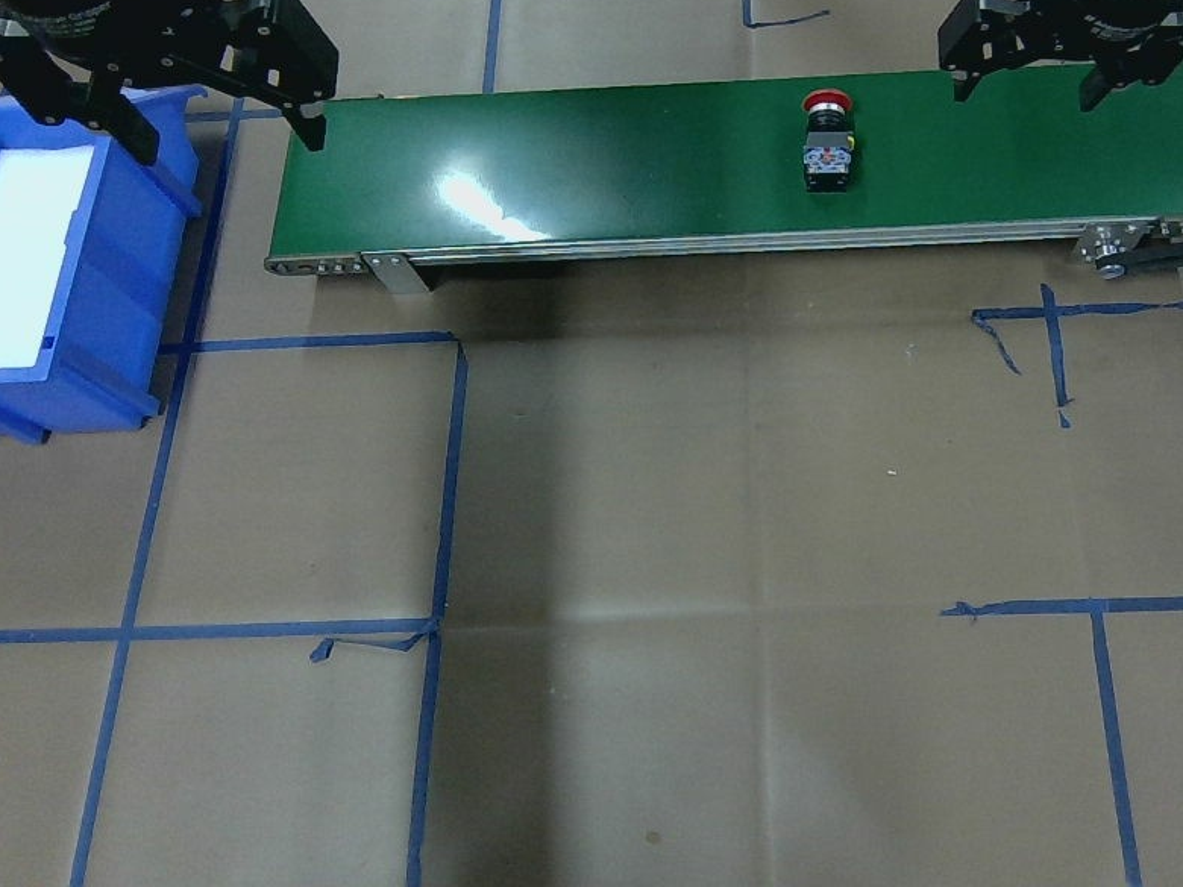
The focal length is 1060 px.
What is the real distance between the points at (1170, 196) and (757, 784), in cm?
54.2
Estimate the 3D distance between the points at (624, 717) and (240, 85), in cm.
49.7
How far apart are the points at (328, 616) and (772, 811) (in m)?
0.361
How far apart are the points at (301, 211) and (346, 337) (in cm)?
11.1
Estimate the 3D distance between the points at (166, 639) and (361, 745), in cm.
17.7
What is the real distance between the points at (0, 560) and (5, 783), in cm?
16.9
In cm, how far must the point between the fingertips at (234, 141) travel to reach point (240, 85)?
7.7
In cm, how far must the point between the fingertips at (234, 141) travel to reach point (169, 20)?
12.2
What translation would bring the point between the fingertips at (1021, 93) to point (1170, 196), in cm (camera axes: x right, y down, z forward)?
14.4, 5.8, 9.9
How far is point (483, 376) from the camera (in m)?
0.874
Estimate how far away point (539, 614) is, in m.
0.797
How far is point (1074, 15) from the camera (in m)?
0.591
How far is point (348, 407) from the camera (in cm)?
87.3
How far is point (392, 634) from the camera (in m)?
0.796
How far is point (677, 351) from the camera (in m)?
0.876
